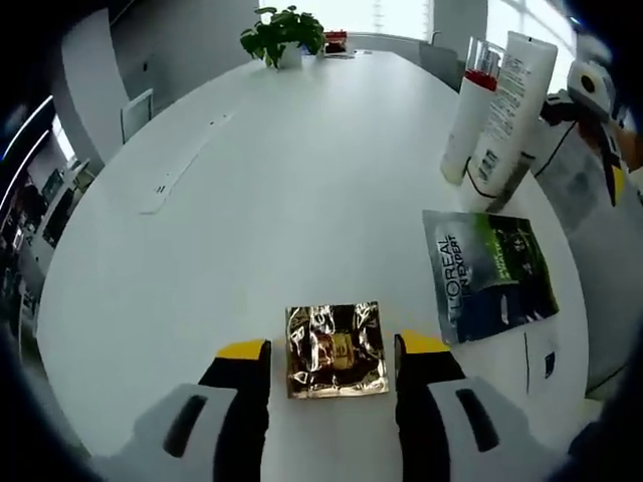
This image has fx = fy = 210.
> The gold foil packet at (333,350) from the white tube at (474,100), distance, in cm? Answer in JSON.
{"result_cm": 20.6}
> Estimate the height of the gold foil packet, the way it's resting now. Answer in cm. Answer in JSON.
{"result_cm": 1.9}
